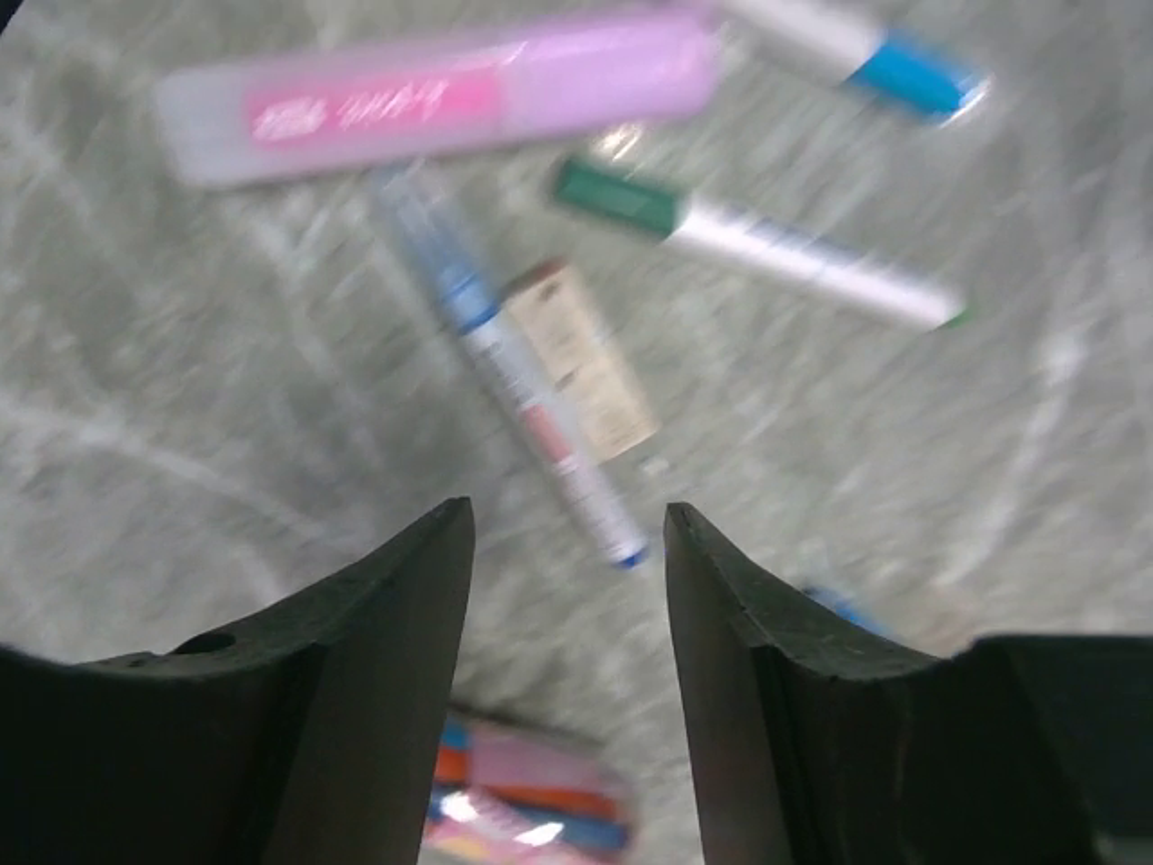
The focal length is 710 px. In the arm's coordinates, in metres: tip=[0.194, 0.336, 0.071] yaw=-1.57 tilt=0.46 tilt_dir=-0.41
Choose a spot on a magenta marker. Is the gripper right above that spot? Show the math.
Magenta marker: at (271, 118)
Going straight down, the gripper lands at: (538, 419)
Offset right in the image ~ -0.053 m
Offset up in the image ~ 0.076 m
Image right, in the arm's axes = (cos(yaw), sin(yaw)) = (cos(-1.57), sin(-1.57)) = (0.001, -1.000)
Image up, in the arm's axes = (-sin(yaw), cos(yaw)) = (1.000, 0.001)
Move = offset right * image right + offset up * image up = -0.053 * (0.001, -1.000) + 0.076 * (1.000, 0.001) = (0.076, 0.053) m
New position = tip + move = (0.194, 0.336) + (0.076, 0.053) = (0.270, 0.389) m
Distance to move = sqrt(0.076**2 + 0.053**2) = 0.093 m
Lined up (within 0.02 m)? 0.093 >= 0.02, so no
